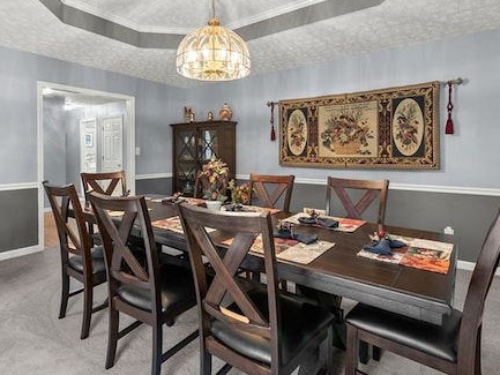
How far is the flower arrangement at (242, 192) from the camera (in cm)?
249.0
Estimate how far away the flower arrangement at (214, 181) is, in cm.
239.5
